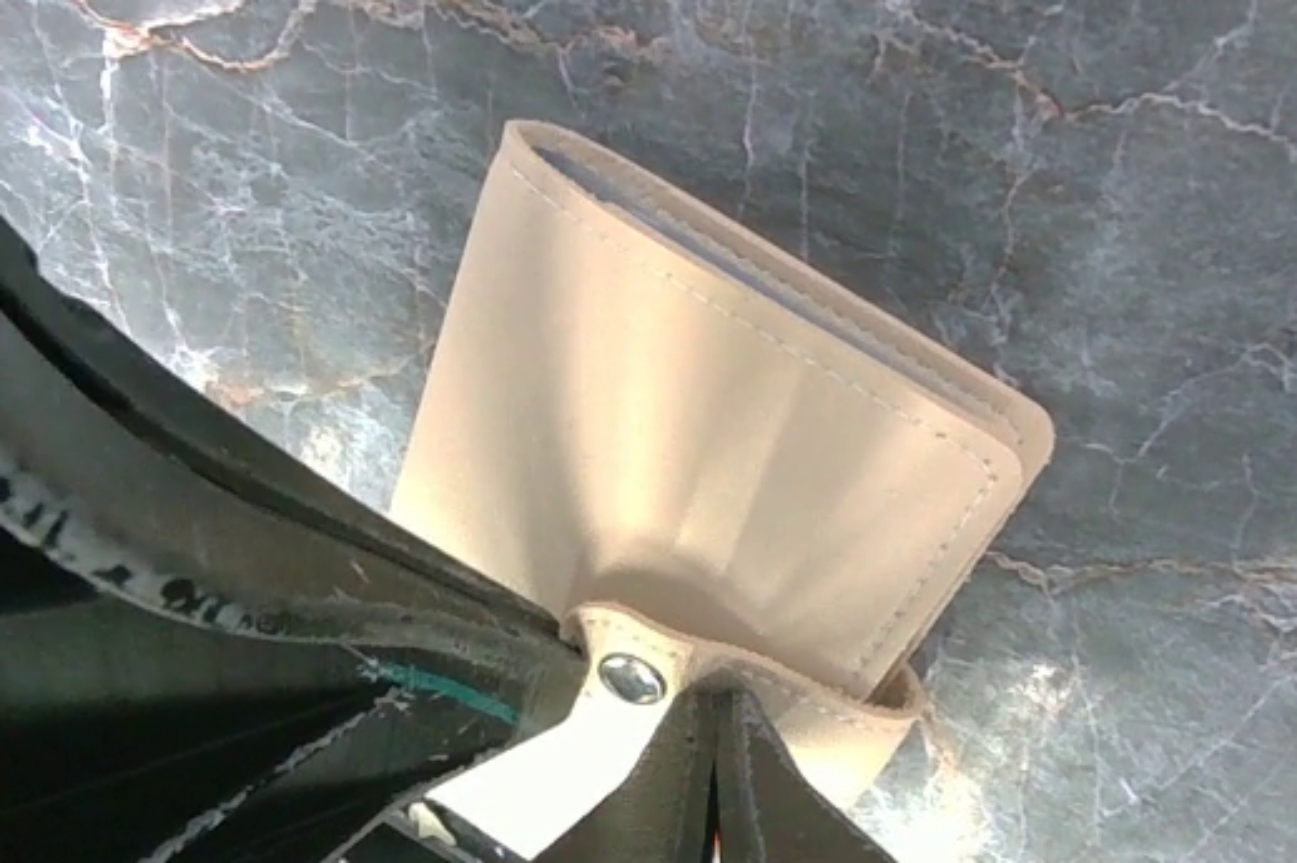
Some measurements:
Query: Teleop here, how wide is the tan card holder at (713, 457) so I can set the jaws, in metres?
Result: 0.075 metres.
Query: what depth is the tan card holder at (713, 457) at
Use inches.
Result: 5.3 inches.
